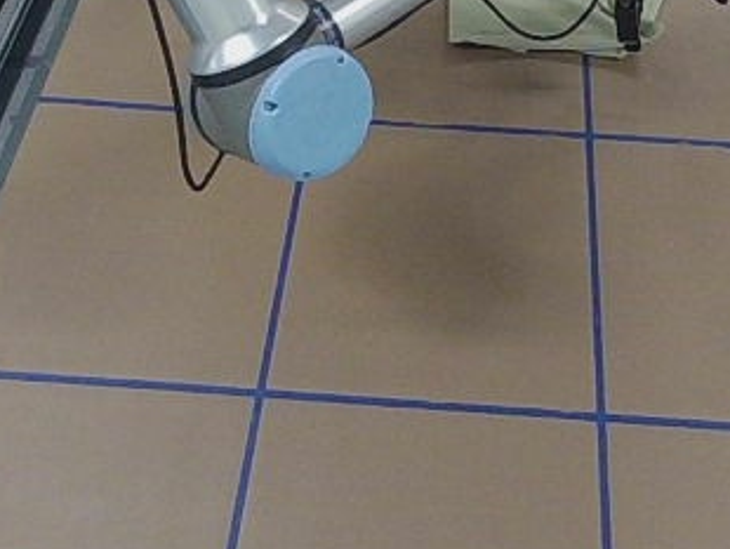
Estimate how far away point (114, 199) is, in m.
1.17
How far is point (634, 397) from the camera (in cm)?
101.8
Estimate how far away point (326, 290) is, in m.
1.09
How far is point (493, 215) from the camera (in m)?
1.15
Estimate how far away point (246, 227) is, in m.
1.15
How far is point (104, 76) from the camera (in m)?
1.29
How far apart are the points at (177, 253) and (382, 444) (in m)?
0.36
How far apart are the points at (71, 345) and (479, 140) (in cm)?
58.9
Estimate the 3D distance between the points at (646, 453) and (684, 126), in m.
0.47
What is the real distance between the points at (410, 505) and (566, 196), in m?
0.45
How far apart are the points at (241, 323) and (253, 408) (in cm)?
10.8
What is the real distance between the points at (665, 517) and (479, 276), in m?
0.35
